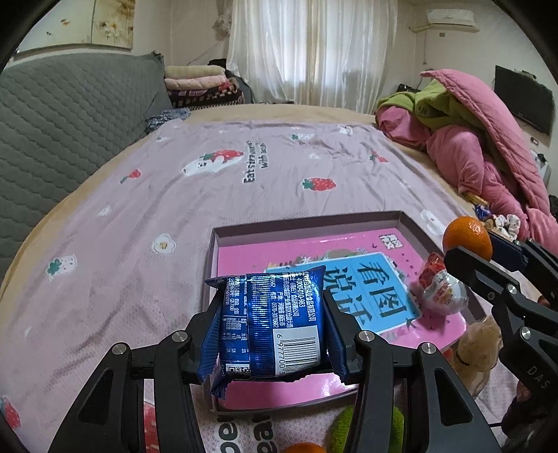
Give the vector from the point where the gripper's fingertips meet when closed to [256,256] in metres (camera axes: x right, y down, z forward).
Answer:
(-0.025, -0.011, 0.149)

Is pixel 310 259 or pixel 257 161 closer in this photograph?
pixel 310 259

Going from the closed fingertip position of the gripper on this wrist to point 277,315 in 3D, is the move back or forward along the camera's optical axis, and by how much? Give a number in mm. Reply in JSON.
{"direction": "back", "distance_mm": 35}

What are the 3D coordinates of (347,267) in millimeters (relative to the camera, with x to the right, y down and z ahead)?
(91, 36, 262)

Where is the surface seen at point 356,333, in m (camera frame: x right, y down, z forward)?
(0.033, 0.039, 0.078)

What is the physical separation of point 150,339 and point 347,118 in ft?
4.25

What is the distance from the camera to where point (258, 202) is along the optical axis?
14.87 inches

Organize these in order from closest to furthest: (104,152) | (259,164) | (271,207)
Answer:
1. (271,207)
2. (259,164)
3. (104,152)

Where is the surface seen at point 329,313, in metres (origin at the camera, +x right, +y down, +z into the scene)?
(0.025, 0.035, 0.095)

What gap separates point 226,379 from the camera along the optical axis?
8.1 cm

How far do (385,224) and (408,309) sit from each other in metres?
0.16

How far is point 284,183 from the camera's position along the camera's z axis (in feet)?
1.41

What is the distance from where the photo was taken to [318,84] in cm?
209.6

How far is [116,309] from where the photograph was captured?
0.20m

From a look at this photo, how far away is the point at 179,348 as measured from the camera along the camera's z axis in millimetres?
68

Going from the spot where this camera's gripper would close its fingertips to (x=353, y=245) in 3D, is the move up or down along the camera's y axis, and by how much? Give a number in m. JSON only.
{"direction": "up", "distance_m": 0.025}

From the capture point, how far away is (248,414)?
13.5 cm

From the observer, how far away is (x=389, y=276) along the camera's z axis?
0.25 meters

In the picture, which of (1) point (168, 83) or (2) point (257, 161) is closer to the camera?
(2) point (257, 161)

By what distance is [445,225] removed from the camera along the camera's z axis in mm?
337

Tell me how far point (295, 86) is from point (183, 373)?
2.83 metres

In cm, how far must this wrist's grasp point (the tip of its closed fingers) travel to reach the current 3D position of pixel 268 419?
11.6

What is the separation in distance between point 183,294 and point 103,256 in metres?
0.17

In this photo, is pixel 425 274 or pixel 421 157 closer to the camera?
pixel 425 274

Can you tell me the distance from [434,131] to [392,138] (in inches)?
7.95

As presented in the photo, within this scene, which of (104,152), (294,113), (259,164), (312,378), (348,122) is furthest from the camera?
(294,113)

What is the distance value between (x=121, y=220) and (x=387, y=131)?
40.44 inches
